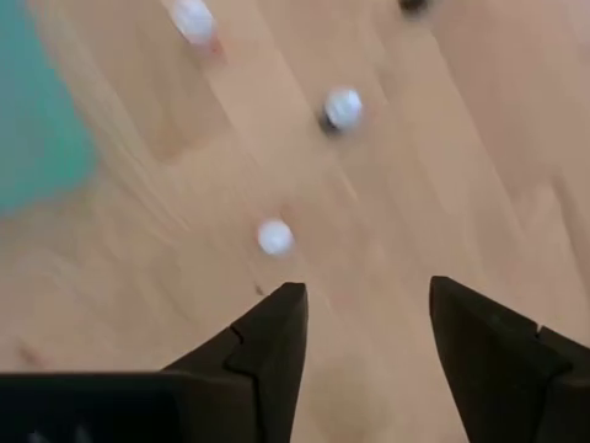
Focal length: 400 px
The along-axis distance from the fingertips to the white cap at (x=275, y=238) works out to 12.6 cm.
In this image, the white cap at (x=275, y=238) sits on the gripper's left.
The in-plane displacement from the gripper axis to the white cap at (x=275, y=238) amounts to 4.4 cm left and 3.6 cm down.
